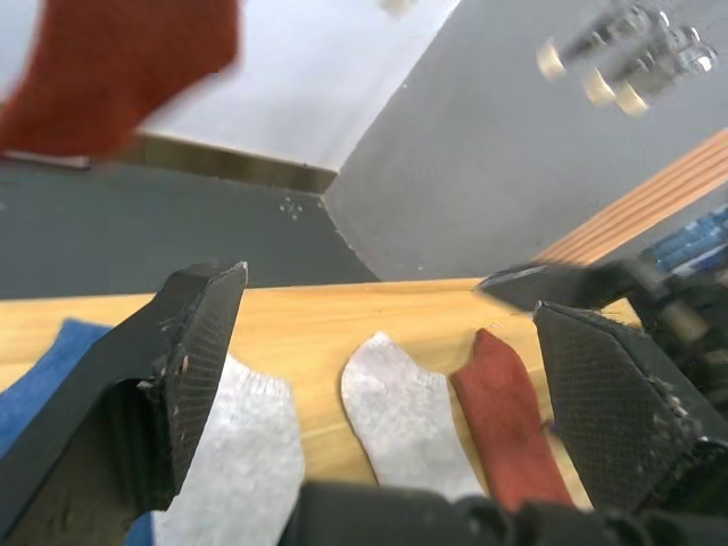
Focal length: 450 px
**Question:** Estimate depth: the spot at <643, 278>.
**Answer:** 18.4 cm

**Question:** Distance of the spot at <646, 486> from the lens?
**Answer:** 6.6 cm

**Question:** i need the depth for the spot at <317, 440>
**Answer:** 26.4 cm

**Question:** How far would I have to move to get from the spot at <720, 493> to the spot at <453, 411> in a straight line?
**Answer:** 28.0 cm

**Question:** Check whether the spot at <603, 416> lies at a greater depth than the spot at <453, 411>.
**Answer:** Nope

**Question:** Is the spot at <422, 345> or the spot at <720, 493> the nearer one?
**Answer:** The spot at <720, 493>

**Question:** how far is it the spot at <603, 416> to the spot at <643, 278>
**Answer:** 13.2 cm

